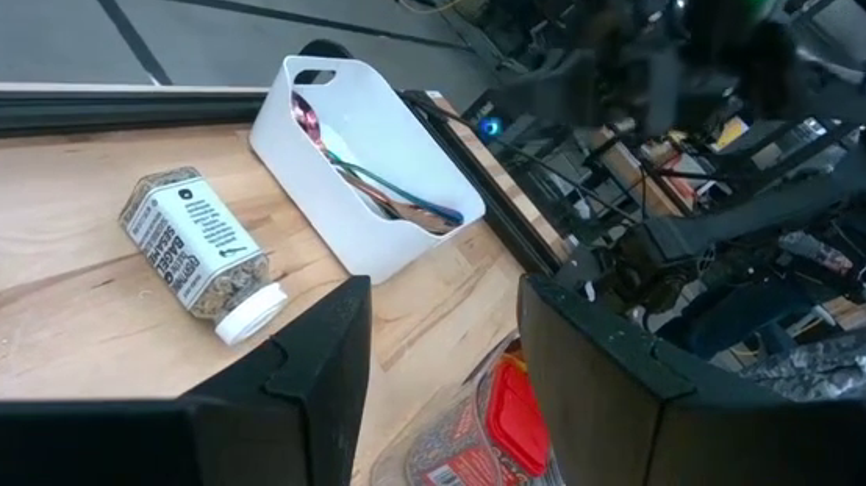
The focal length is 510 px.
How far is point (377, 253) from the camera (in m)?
0.402
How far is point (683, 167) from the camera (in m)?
1.921
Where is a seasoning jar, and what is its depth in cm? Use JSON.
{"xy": [207, 258], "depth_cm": 28.5}
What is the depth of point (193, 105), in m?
0.403
